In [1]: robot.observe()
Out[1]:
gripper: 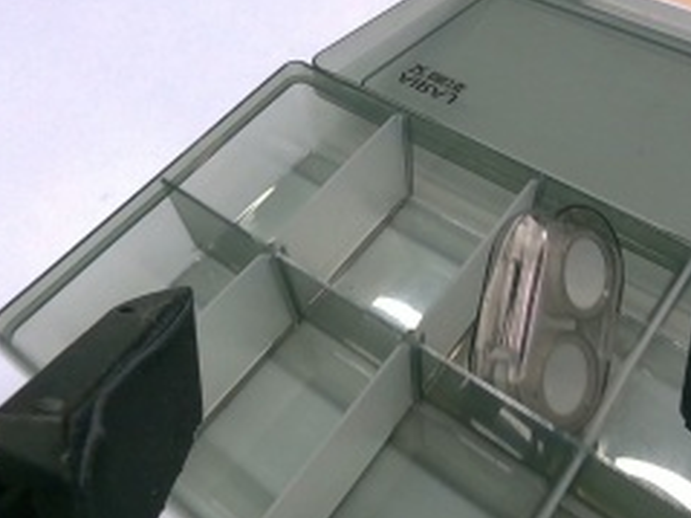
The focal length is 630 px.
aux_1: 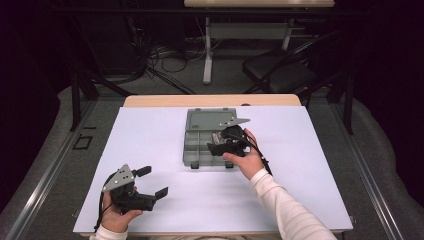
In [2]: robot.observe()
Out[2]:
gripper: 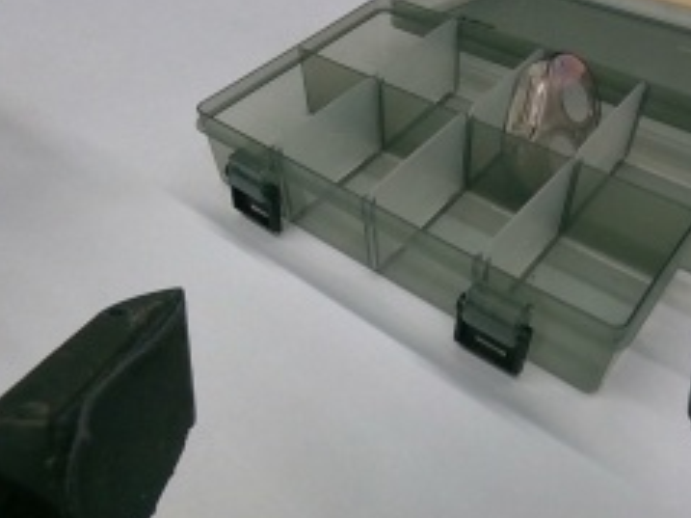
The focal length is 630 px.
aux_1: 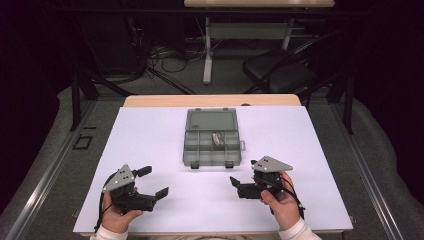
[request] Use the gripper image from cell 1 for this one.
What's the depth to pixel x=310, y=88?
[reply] around 22 cm
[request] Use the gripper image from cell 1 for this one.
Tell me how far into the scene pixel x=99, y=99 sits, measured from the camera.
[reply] around 29 cm
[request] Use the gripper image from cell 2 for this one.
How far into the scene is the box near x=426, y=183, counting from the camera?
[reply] around 26 cm
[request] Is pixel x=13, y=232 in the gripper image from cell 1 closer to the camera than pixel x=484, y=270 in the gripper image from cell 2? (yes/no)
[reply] no
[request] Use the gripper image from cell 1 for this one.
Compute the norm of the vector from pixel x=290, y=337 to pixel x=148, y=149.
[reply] around 11 cm
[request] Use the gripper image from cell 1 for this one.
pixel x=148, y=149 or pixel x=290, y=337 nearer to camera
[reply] pixel x=290, y=337
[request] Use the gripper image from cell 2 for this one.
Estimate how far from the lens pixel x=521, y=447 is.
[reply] around 20 cm
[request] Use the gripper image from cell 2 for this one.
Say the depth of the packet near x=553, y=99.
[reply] around 26 cm
